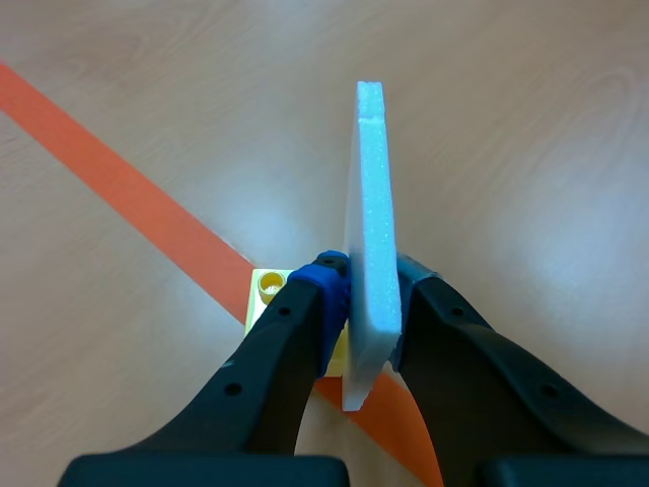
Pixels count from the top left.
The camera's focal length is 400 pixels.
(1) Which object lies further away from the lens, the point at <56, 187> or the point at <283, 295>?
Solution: point at <56, 187>
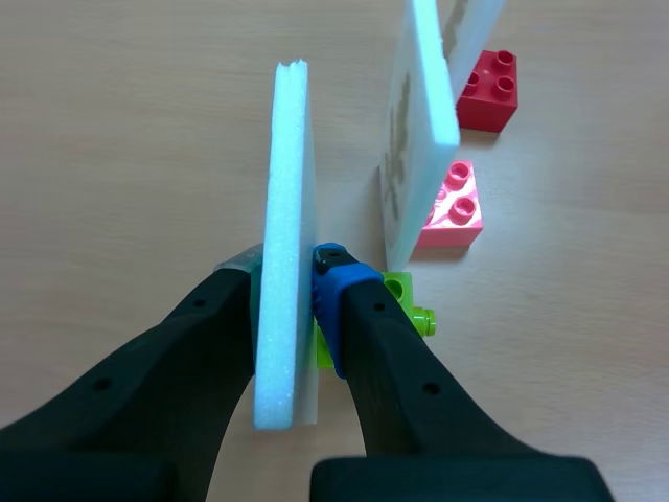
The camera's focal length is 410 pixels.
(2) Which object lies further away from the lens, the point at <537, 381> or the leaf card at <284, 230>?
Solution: point at <537, 381>
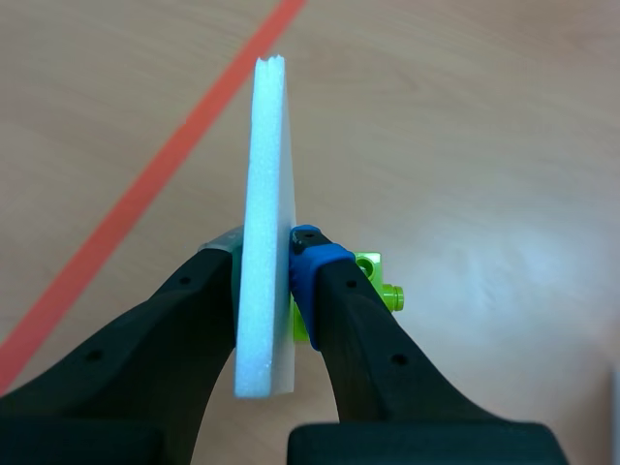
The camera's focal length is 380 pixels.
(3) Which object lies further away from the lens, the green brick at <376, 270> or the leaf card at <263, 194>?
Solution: green brick
